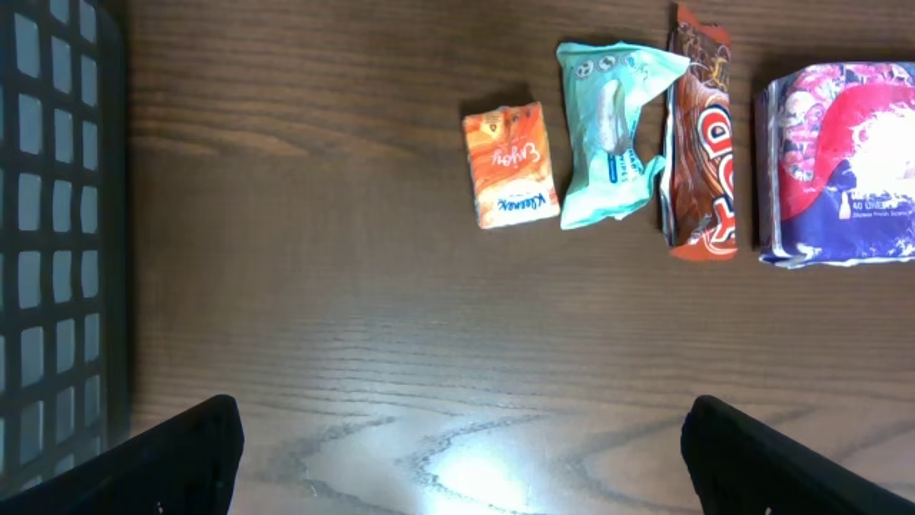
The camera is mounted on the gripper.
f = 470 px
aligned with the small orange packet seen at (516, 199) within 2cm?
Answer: nope
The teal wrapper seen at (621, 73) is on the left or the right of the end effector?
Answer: right
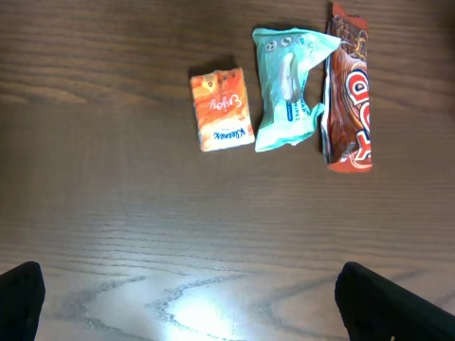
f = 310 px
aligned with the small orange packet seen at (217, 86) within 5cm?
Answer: yep
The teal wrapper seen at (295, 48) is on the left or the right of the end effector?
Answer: right
